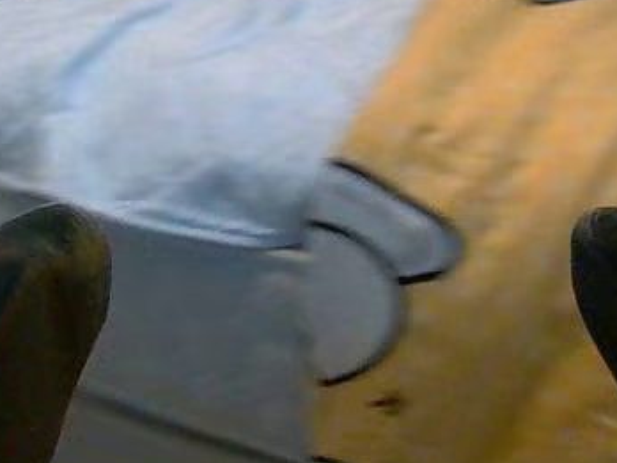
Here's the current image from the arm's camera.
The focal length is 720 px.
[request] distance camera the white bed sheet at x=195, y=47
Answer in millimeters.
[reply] 598
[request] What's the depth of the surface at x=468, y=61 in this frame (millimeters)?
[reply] 492
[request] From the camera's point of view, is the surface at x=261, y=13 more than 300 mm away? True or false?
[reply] true
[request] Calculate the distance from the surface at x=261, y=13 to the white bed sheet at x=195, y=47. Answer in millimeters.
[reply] 79
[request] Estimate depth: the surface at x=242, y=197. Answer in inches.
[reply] 19.6
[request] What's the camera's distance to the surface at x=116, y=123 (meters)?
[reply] 0.552
